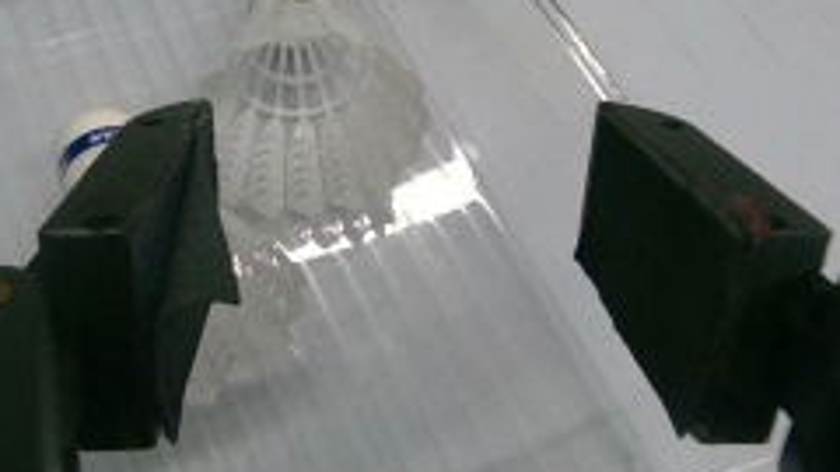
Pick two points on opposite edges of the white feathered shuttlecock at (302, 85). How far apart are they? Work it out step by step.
Physical size ≈ 5.8 cm
Edges: (211, 94), (410, 75)
Size in the image = √((410 − 211)² + (94 − 75)²) = 200 px
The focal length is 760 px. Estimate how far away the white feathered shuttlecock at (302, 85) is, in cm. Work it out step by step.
Distance = focal length × physical size ÷ size in the image = 760 × 5.8 ÷ 200 = 22.0 cm
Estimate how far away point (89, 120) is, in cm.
19.5
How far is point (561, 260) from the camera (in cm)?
22.5
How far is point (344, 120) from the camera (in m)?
0.23
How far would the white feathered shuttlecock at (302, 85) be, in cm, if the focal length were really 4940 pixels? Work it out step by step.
Distance = focal length × physical size ÷ size in the image = 4940 × 5.8 ÷ 200 = 143.3 cm
